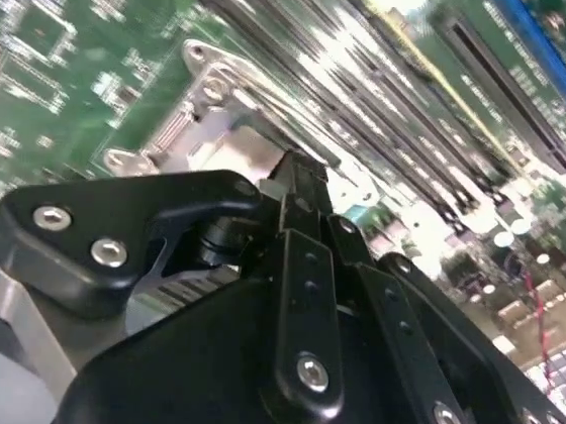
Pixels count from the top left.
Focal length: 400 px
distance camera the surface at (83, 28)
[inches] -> Approx. 5.4 in
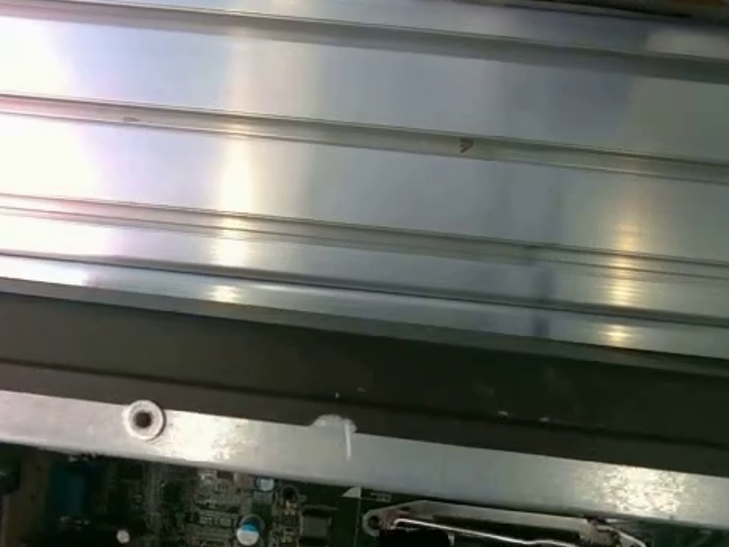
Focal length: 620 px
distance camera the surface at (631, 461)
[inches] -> Approx. 2.9 in
